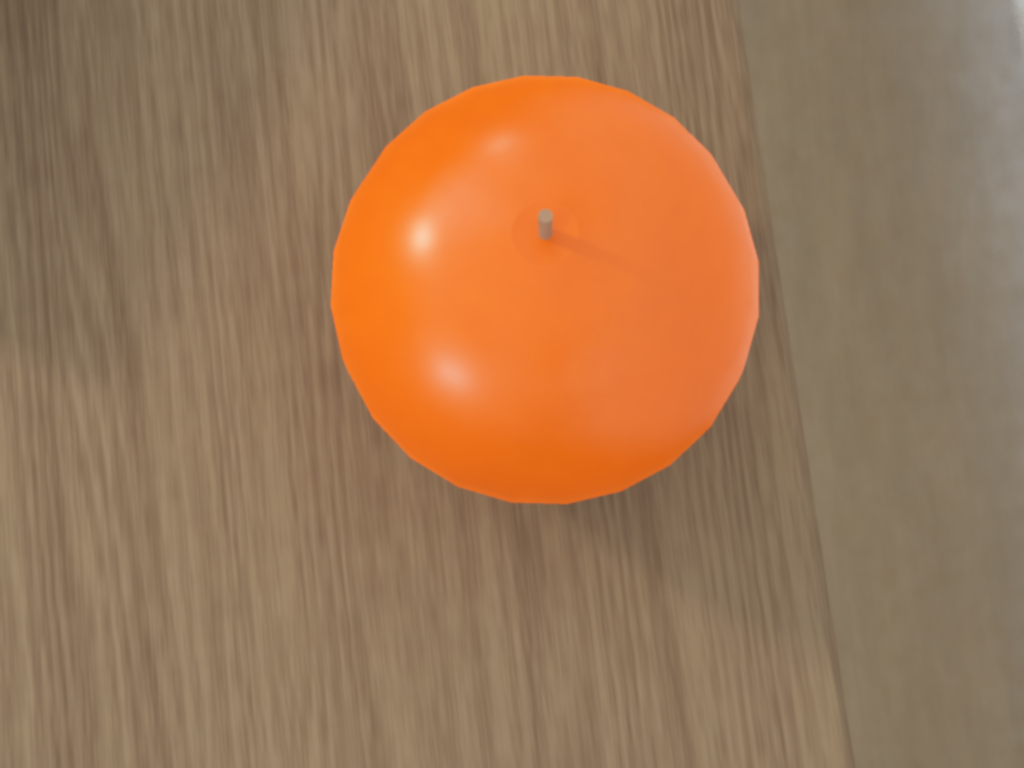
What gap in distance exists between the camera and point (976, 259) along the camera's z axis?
549mm

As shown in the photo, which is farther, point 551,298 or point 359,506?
point 359,506

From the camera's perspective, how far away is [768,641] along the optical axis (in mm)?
398

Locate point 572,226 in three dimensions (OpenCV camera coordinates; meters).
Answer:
(0.011, -0.028, 0.338)

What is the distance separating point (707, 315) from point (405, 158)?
0.063 metres

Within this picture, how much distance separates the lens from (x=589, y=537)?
1.323 ft

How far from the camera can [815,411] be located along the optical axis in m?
0.854

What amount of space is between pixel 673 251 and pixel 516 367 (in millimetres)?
35

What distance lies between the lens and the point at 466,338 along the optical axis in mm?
339

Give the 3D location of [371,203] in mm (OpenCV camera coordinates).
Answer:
(-26, -33, 355)

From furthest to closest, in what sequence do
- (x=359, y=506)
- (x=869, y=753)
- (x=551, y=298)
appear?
1. (x=869, y=753)
2. (x=359, y=506)
3. (x=551, y=298)

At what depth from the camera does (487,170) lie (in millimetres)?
343

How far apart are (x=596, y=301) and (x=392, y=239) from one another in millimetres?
40

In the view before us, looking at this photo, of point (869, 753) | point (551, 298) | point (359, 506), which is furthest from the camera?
point (869, 753)

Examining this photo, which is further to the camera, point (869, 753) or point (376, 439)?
point (869, 753)

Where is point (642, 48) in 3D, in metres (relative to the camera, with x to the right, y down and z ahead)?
(0.029, -0.075, 0.427)

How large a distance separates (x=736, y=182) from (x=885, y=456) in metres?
0.312

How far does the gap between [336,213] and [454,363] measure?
9.0cm

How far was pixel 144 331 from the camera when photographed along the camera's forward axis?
1.360ft

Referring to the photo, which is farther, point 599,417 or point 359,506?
point 359,506

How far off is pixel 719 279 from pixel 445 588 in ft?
0.316

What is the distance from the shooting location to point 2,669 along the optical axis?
39.9 cm

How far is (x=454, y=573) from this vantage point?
0.402 meters
